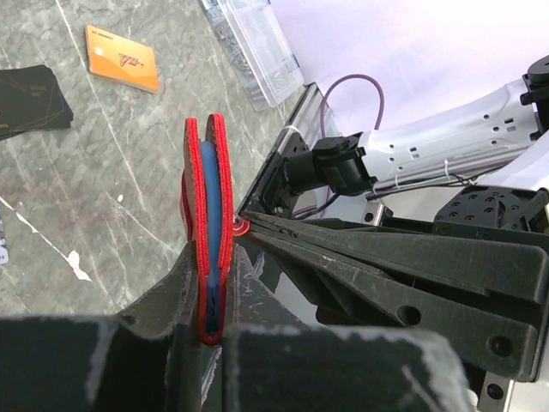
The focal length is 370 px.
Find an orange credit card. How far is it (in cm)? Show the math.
Location: (122, 59)
Endpoints: (88, 48), (157, 71)
Size in the image = √((157 − 88)² + (71 − 48)²) = 73 px
True size ≈ 8.4 cm
Depth = focal length × true size ÷ size in the image = 370 × 8.4 ÷ 73 = 42.6 cm
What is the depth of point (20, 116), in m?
0.319
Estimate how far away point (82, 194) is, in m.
0.355
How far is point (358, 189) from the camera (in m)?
0.546
